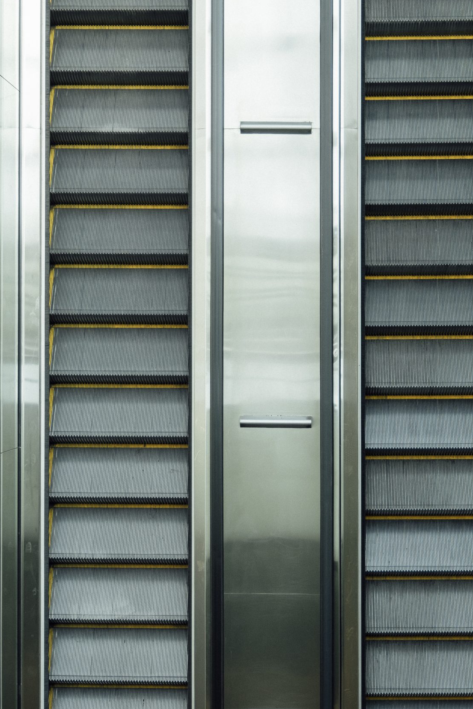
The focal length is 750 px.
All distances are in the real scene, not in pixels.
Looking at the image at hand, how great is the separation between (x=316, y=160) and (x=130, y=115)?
64 centimetres

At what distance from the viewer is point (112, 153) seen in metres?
2.48

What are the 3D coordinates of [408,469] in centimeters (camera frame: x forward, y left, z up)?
(244, -56, -37)

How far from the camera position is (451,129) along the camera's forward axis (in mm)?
2360

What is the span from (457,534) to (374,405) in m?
0.50

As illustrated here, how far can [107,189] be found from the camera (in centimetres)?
246

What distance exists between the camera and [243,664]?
2.51 m

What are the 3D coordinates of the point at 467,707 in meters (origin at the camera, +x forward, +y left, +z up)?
(2.48, -0.75, -1.14)

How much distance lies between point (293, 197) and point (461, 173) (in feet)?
1.82

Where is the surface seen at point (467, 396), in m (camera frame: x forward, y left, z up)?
(2.43, -0.76, -0.14)

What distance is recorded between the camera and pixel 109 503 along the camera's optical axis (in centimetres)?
254

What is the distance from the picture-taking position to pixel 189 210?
7.92 feet

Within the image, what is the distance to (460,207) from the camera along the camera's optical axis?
2369 millimetres

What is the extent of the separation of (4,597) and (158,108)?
1686 mm

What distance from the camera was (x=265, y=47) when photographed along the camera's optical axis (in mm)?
2354

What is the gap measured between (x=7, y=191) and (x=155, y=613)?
4.80ft

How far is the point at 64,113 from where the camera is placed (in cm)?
248

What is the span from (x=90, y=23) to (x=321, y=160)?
2.97 feet
